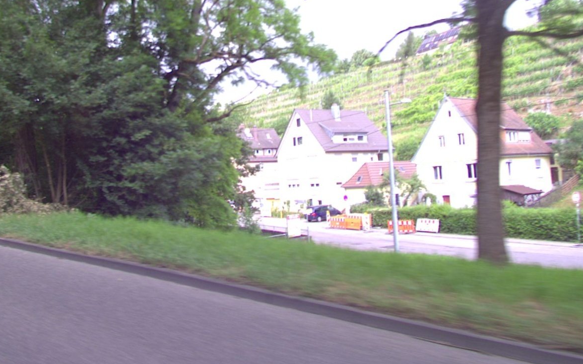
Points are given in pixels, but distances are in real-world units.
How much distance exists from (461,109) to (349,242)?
16190 millimetres

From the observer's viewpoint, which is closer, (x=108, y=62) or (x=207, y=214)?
(x=108, y=62)

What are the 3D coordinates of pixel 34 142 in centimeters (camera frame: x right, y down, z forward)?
(-721, -108, 1327)

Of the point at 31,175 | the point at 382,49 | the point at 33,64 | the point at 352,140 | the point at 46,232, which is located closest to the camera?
the point at 46,232

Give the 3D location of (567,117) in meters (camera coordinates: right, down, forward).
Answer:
(31.40, -7.29, 59.75)

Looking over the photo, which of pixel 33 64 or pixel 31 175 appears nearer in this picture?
pixel 33 64

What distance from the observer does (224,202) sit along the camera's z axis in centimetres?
1825

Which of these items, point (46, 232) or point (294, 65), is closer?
point (46, 232)

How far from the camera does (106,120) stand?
14367mm

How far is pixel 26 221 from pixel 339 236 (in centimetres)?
3440

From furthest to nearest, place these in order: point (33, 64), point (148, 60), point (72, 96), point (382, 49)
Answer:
point (148, 60), point (72, 96), point (33, 64), point (382, 49)

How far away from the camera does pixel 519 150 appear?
44.7m

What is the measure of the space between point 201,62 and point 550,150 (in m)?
42.4

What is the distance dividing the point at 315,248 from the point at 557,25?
2762cm

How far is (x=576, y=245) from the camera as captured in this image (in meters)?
30.4

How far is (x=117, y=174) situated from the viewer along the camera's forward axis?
15929 millimetres

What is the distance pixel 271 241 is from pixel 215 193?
19.6 m

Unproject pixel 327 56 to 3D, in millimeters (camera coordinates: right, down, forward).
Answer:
(1438, -4930, 20008)

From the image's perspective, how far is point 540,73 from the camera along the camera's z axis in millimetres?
71209

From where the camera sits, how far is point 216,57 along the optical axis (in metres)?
14.0

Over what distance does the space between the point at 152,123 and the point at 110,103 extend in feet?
4.35

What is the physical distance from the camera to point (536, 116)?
56.5 meters

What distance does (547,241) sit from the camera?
32.3m
